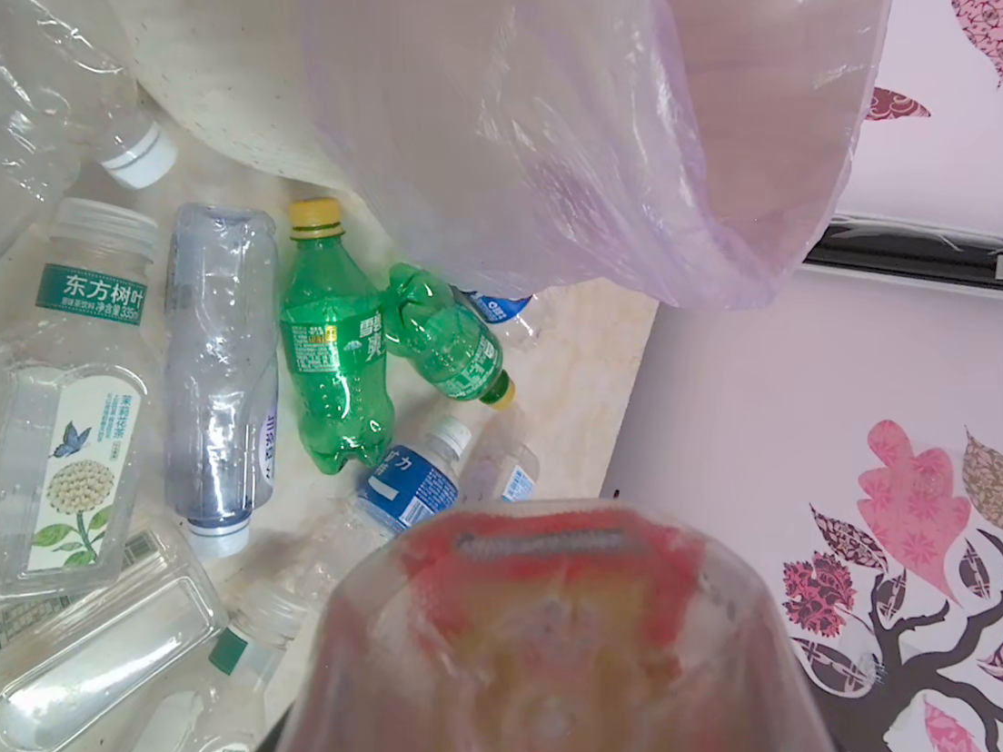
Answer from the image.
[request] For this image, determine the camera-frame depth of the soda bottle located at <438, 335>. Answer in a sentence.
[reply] It's about 436 millimeters away.
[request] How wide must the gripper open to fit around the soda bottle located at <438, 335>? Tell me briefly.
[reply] Roughly 57 millimeters.
